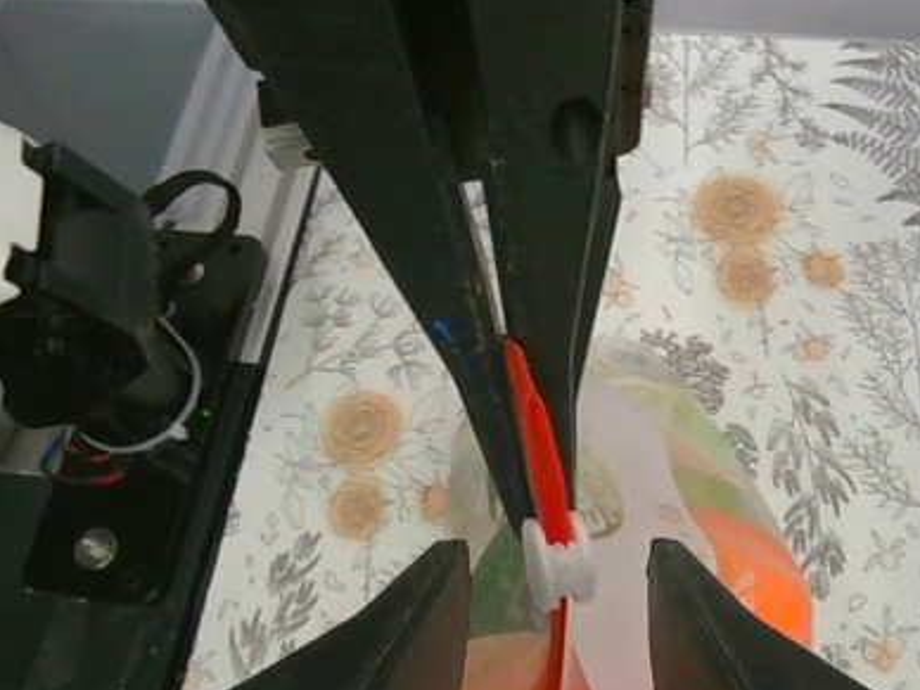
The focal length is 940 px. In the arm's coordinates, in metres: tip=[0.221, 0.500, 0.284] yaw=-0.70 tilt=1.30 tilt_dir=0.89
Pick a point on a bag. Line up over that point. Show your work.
Bag: at (662, 477)
Spot straight below the gripper: (558, 570)
Error right in the image: about 0.020 m
Error up in the image: about 0.039 m
Image right, in the arm's axes = (cos(yaw), sin(yaw)) = (cos(-0.70), sin(-0.70)) = (0.765, -0.644)
Image up, in the arm's axes = (-sin(yaw), cos(yaw)) = (0.644, 0.765)
Move = error right * image right + error up * image up = 0.020 * (0.765, -0.644) + 0.039 * (0.644, 0.765) = (0.040, 0.017) m
Target = tip + move = (0.221, 0.500) + (0.040, 0.017) = (0.261, 0.517) m
Distance to move = sqrt(0.040^2 + 0.017^2) = 0.043 m
Lined up before moving (within 0.02 m)? 0.043 >= 0.02, so no
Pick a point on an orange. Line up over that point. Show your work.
Orange: at (757, 567)
Spot straight below the gripper: (558, 570)
Error right in the image: about 0.045 m
Error up in the image: about 0.027 m
Image right, in the arm's axes = (cos(yaw), sin(yaw)) = (cos(-0.70), sin(-0.70)) = (0.765, -0.644)
Image up, in the arm's axes = (-sin(yaw), cos(yaw)) = (0.644, 0.765)
Move = error right * image right + error up * image up = 0.045 * (0.765, -0.644) + 0.027 * (0.644, 0.765) = (0.052, -0.008) m
Target = tip + move = (0.221, 0.500) + (0.052, -0.008) = (0.273, 0.492) m
Distance to move = sqrt(0.052^2 + (-0.008)^2) = 0.053 m
Lined up before moving (within 0.02 m)? 0.053 >= 0.02, so no
